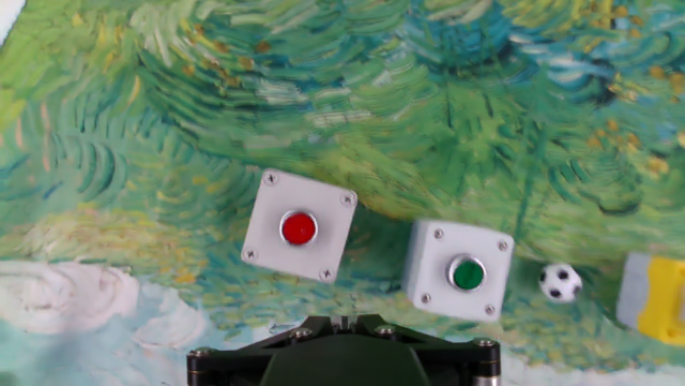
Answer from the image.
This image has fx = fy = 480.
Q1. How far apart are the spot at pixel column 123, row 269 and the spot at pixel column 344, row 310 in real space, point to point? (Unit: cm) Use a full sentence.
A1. As the crow flies, the spot at pixel column 123, row 269 to the spot at pixel column 344, row 310 is 20.7 centimetres.

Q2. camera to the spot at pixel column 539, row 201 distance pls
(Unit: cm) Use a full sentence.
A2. The camera sees the spot at pixel column 539, row 201 at a depth of 47.2 centimetres.

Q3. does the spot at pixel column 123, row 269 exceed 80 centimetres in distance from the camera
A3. no

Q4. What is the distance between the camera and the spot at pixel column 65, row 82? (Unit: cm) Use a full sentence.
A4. The distance between the lens and the spot at pixel column 65, row 82 is 43.5 centimetres.

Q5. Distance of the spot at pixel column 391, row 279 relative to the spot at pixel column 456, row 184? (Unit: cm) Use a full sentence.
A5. The distance of the spot at pixel column 456, row 184 from the spot at pixel column 391, row 279 is about 11.0 centimetres.

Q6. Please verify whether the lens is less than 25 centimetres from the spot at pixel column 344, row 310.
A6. no

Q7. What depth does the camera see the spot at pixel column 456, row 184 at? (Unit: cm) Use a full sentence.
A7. The range from the camera to the spot at pixel column 456, row 184 is 46.5 centimetres.

